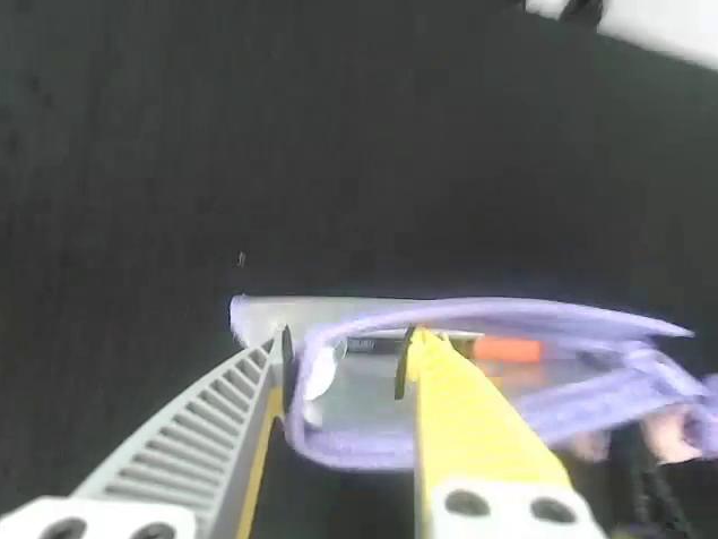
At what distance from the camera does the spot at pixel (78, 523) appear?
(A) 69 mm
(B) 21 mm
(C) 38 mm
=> A
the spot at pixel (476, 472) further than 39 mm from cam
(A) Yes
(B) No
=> A
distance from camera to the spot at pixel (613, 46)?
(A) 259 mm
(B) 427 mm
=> B
